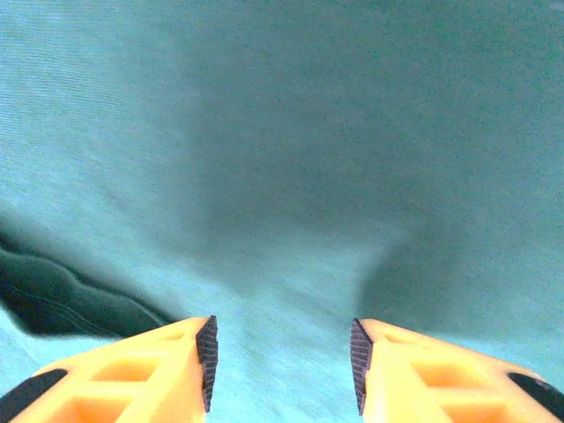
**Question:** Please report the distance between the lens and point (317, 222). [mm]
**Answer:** About 92 mm.

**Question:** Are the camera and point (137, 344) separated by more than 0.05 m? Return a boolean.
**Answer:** true

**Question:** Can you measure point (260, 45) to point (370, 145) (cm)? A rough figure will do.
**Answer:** ~3 cm

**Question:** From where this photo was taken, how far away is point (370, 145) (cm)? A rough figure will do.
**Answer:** Its depth is about 8 cm.

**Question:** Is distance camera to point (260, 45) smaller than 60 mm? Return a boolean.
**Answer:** false

